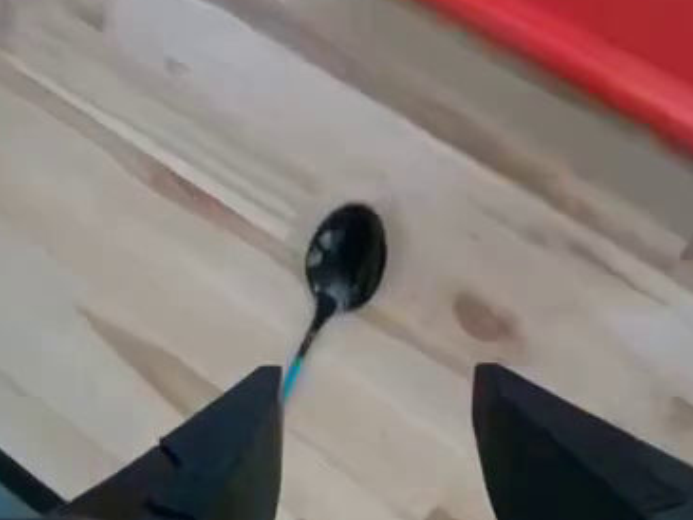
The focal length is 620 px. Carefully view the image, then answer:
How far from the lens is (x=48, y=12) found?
35.5cm

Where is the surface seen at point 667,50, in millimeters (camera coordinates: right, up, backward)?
(142, 93, -280)

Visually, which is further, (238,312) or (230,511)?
(238,312)

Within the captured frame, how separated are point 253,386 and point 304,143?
0.248 meters

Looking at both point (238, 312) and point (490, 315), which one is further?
point (238, 312)

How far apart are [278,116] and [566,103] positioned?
143mm

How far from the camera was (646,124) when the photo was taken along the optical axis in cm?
27.4

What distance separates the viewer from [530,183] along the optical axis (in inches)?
11.88

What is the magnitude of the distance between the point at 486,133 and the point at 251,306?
0.509 feet

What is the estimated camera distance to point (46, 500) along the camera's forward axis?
39.8cm

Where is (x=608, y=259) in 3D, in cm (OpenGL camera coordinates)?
(12.4, 0.0, -29.7)

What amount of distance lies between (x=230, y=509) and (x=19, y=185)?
37.0cm

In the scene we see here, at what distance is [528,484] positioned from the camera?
83mm

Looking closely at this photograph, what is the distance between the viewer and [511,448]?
8.9 centimetres

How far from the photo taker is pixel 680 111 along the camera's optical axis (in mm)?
267

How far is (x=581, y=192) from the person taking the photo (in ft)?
0.973

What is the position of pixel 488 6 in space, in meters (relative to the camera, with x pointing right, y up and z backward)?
(0.063, 0.113, -0.280)

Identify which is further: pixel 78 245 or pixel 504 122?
pixel 78 245

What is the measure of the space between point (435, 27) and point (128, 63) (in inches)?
6.75

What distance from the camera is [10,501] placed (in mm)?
406

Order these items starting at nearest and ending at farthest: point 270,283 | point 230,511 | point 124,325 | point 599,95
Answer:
point 230,511 → point 599,95 → point 270,283 → point 124,325

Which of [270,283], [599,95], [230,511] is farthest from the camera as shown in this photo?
[270,283]

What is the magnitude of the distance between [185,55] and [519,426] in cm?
30.6
